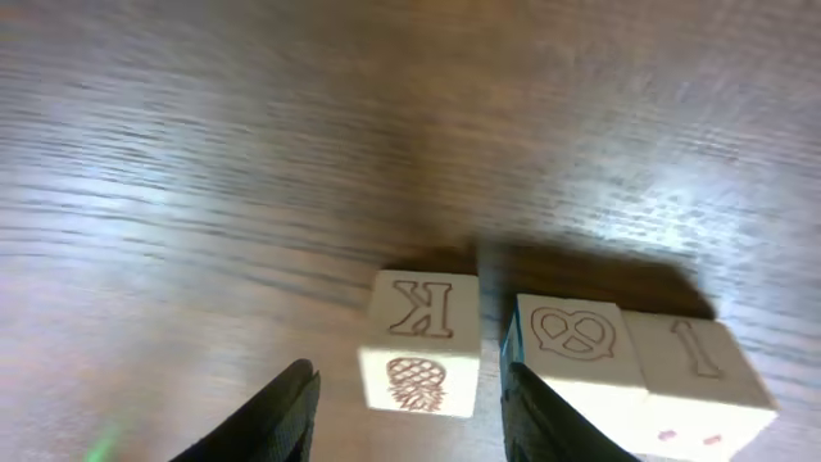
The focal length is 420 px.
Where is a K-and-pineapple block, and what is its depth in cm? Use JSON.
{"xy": [421, 340], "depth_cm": 10.7}
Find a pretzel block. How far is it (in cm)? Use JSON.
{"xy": [579, 345], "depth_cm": 11.1}
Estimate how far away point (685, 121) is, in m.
0.09
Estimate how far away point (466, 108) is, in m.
0.10
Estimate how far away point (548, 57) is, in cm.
8.6
